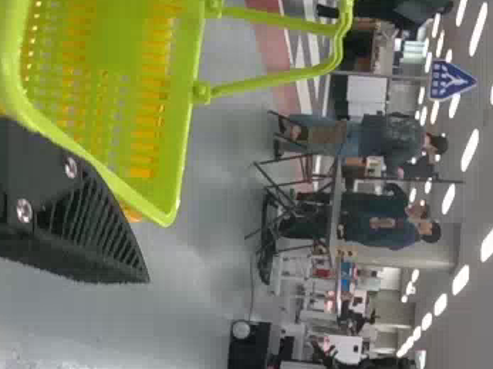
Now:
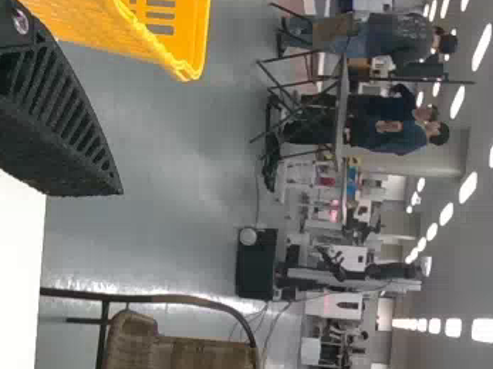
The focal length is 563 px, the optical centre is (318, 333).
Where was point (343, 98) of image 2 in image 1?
[336, 199]
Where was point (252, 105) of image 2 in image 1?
[248, 203]
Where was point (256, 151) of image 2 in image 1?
[252, 246]
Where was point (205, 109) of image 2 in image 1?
[201, 208]
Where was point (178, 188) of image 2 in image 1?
[170, 284]
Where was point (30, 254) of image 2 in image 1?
out of view
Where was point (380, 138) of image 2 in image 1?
[374, 234]
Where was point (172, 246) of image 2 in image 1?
[162, 341]
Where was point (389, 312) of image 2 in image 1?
out of view
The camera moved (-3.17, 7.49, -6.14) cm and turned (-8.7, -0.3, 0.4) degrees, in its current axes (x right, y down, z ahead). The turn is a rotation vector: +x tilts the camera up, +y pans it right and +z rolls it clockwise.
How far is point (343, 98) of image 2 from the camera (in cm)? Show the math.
In image 1: (336, 199)
Lens distortion: small
With the camera's turn undone = (336, 199) rotated by (8.7, 0.3, -0.4) degrees = (339, 104)
Parallax in y = 104 - 98 = 6 px, too small to triangulate
Depth ≈ 498.1 cm
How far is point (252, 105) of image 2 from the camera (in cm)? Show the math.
In image 1: (248, 203)
Lens distortion: small
With the camera's turn undone = (248, 203) rotated by (8.7, 0.3, -0.4) degrees = (246, 110)
Parallax in x = 246 - 252 = -6 px, too small to triangulate
Depth ≈ 460.7 cm
